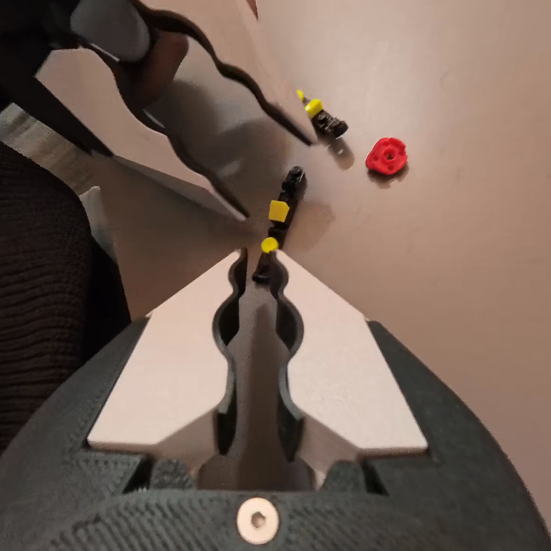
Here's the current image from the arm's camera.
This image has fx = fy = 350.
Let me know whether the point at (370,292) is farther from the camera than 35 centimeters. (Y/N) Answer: N
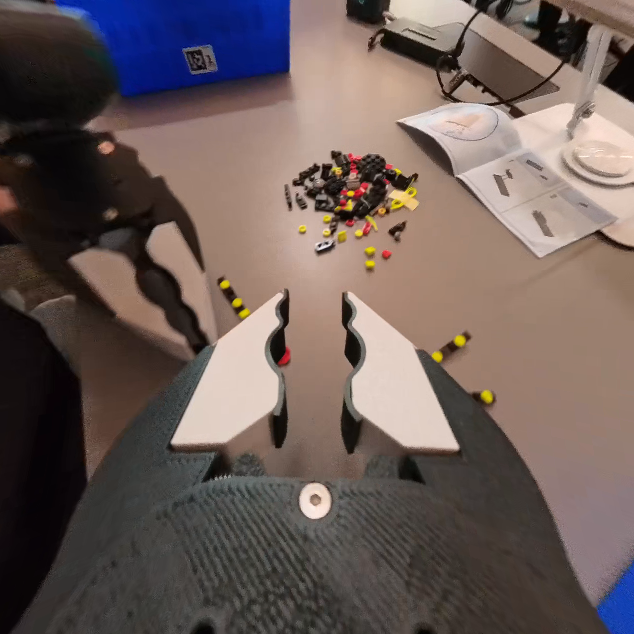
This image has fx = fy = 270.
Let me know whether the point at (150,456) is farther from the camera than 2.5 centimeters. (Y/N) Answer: Y
